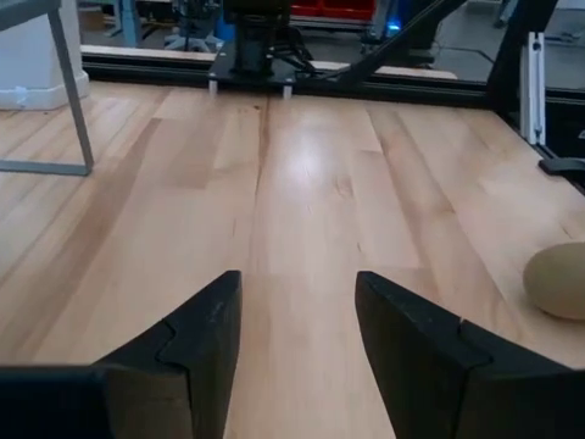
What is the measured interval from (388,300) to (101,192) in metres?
0.32

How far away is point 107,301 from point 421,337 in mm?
228

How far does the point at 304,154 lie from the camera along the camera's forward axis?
434 mm

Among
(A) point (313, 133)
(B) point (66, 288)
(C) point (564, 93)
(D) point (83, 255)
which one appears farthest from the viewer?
(C) point (564, 93)

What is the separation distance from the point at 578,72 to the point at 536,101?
359.1 cm

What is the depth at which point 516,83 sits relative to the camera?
56.6 cm

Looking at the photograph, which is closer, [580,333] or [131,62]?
[580,333]

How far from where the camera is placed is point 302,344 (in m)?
0.24

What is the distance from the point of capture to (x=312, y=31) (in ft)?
12.38

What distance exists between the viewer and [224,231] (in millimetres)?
316

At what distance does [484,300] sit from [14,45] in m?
0.54

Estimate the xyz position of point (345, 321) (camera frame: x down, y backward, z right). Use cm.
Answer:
(6.5, -25.6, 3.3)

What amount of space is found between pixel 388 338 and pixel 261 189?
29.3 centimetres

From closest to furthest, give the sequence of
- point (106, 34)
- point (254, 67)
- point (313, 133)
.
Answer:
point (313, 133) < point (254, 67) < point (106, 34)

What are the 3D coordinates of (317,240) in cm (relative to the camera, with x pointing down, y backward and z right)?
(1.7, -31.8, 1.9)

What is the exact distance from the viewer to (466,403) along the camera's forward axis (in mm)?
60

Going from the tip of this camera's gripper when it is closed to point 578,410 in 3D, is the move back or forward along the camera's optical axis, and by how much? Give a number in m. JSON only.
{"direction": "back", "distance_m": 0.068}

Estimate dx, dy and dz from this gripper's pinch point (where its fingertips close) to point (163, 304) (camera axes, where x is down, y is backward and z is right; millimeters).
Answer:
(35, -140, -86)

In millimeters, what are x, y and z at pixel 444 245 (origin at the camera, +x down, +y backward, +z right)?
(21, -329, 122)

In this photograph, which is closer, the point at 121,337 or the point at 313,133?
the point at 121,337

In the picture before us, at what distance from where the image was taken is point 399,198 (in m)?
0.38

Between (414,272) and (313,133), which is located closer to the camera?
(414,272)

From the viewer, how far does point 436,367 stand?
0.07 metres

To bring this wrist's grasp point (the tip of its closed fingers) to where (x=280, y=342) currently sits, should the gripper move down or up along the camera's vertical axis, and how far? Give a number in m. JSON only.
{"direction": "down", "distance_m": 0.054}

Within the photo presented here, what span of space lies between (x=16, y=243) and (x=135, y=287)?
0.11m

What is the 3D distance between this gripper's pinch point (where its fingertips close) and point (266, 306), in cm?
15.5

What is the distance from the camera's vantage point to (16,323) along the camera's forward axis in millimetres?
225
